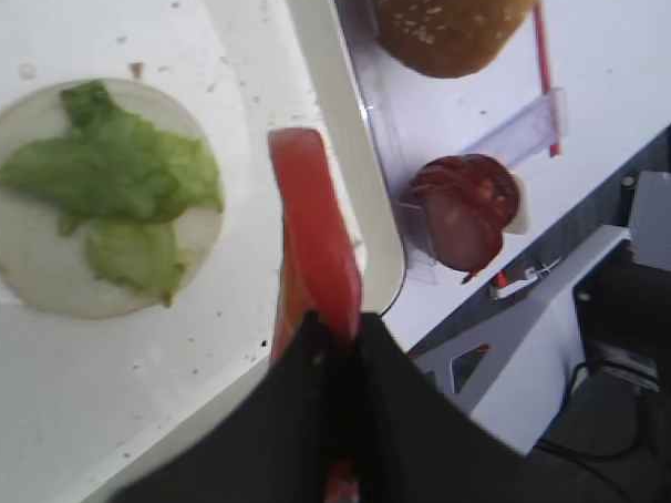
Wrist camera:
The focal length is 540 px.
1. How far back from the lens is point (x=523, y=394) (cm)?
47.6
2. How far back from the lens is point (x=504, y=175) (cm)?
29.3
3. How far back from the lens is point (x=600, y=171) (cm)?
46.3
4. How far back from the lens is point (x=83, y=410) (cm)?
24.3
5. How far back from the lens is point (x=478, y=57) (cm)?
23.5
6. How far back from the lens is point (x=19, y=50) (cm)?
19.7
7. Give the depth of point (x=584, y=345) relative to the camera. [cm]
45.8
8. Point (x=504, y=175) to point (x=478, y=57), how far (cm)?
7.8
